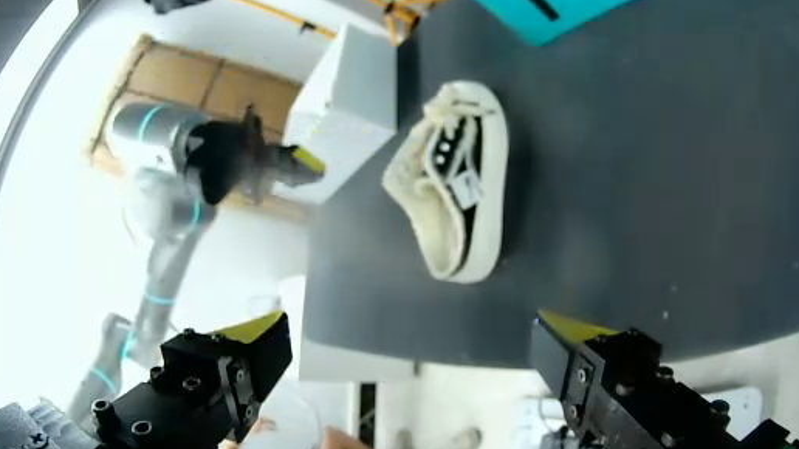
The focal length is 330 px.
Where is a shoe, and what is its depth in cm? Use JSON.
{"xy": [445, 177], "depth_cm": 33.2}
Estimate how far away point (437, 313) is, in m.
0.401
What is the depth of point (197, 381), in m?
0.057
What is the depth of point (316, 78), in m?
0.799
